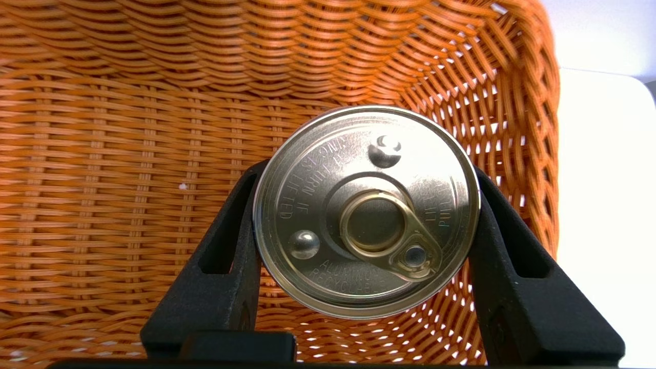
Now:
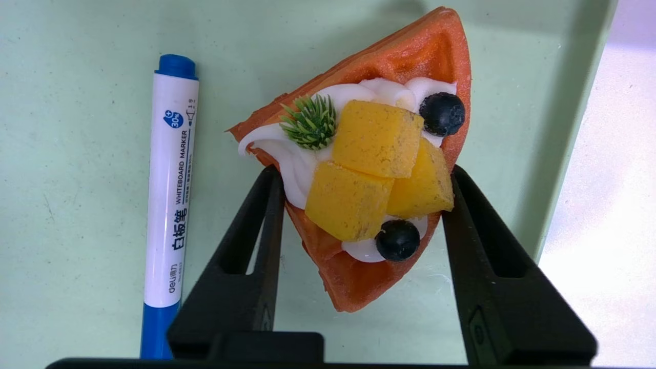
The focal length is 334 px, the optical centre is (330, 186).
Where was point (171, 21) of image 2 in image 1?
out of view
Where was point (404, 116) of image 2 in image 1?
out of view
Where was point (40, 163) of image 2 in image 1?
out of view
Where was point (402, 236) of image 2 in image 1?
moved
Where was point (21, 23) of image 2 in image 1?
out of view
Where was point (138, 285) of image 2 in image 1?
out of view
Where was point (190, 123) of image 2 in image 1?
out of view
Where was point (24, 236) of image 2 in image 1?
out of view
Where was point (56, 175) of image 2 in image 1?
out of view
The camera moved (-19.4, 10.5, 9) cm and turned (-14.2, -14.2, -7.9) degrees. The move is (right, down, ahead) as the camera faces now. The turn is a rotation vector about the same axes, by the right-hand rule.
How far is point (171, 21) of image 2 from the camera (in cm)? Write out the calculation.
Same point in image 1: out of view, so can't triangulate
Depth by eye ≈ 13.5 cm
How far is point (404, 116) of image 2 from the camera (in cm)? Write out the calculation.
Same point in image 1: out of view, so can't triangulate
Depth by eye ≈ 9.0 cm
